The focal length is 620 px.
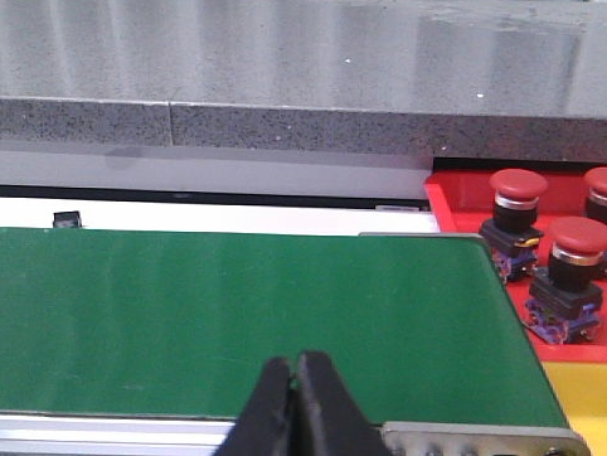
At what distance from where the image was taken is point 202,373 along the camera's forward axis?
26.7 cm

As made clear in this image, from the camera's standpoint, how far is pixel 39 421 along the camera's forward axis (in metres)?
0.244

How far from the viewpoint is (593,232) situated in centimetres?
36.4

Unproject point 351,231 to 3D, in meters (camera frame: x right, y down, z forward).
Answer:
(0.041, 0.003, 0.521)

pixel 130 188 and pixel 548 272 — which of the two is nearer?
pixel 548 272

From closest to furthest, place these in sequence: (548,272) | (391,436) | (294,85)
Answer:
(391,436) < (548,272) < (294,85)

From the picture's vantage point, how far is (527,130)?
1.646 ft

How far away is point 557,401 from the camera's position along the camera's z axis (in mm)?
258

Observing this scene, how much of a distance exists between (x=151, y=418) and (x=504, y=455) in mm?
138

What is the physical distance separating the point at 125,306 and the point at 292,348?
89 mm

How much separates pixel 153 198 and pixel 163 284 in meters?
0.257

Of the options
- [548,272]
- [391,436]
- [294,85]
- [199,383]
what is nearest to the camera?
[391,436]

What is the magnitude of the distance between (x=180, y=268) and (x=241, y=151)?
212 millimetres

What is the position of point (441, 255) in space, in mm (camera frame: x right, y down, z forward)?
(79, 16, 357)

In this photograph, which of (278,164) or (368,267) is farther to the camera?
(278,164)

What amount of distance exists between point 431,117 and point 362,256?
19.3 centimetres

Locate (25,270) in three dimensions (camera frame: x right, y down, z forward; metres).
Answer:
(-0.150, 0.023, 0.334)

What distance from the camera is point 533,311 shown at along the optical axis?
0.398 m

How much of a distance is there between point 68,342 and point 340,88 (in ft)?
1.153

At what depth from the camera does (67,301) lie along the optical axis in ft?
1.017

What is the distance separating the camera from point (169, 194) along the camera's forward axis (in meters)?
0.570

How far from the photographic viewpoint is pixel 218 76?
58.3 cm

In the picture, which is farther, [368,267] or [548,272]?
[548,272]
